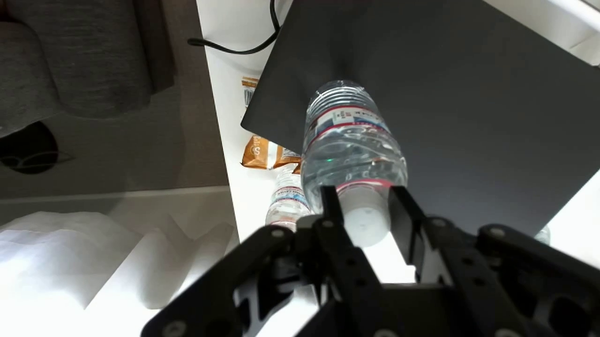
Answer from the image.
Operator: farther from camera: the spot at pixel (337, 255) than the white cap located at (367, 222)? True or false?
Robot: false
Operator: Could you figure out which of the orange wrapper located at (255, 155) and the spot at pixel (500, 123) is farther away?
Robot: the orange wrapper located at (255, 155)
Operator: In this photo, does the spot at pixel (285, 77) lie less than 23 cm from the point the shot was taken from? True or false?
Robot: false
